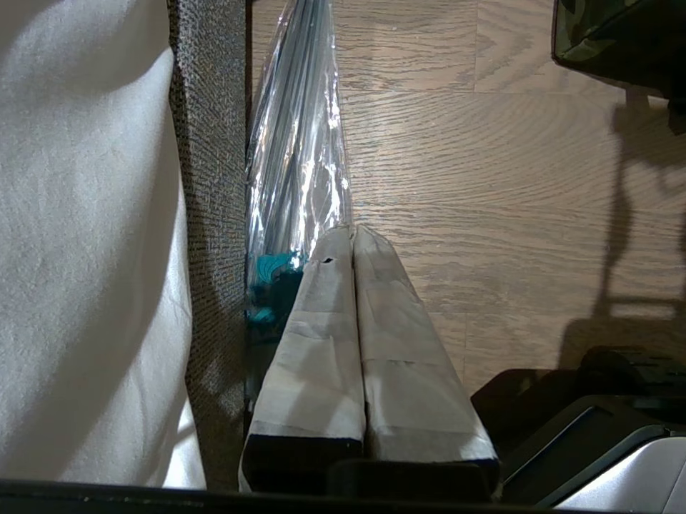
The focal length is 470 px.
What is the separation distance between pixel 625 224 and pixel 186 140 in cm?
53.1

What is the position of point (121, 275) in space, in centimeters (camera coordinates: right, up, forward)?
(-7.6, -0.6, 15.3)

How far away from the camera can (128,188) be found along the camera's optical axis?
15.9 cm

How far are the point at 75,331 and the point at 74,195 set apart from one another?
0.040 metres

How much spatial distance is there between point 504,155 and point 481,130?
39mm

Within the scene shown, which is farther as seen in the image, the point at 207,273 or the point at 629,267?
the point at 629,267

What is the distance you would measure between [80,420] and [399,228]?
45.8 centimetres

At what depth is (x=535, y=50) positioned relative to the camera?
1.812ft

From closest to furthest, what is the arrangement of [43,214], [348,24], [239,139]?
[43,214]
[239,139]
[348,24]

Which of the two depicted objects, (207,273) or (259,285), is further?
(259,285)

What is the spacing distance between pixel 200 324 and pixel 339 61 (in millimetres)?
396

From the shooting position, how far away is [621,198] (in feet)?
1.864

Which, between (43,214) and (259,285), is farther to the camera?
(259,285)

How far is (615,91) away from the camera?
22.05 inches

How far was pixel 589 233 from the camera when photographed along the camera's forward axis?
569mm

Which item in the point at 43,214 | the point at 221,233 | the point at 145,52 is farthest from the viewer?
the point at 221,233

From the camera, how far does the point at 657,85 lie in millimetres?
549

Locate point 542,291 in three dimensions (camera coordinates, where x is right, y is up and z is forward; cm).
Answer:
(23.8, -4.2, 57.0)

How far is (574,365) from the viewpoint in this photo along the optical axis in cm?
57.8

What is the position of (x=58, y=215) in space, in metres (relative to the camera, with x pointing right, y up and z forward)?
(-0.078, 0.011, 0.120)

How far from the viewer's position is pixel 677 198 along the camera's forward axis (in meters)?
0.571

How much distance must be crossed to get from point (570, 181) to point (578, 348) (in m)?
0.201

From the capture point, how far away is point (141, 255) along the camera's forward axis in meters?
0.172
